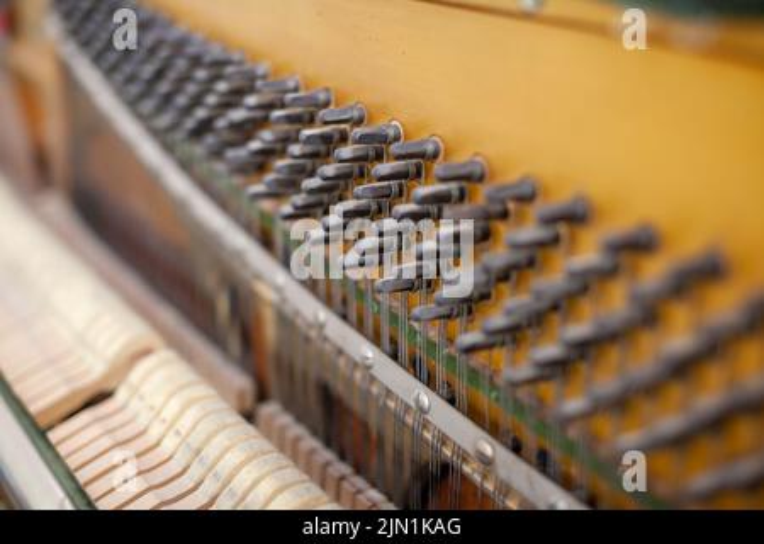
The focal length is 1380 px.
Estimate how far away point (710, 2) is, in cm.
49.6
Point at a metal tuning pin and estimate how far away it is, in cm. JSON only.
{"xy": [377, 135], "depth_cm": 63.8}
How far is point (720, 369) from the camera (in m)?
0.52
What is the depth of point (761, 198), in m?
0.50
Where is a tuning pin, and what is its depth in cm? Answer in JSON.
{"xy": [564, 211], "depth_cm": 54.9}
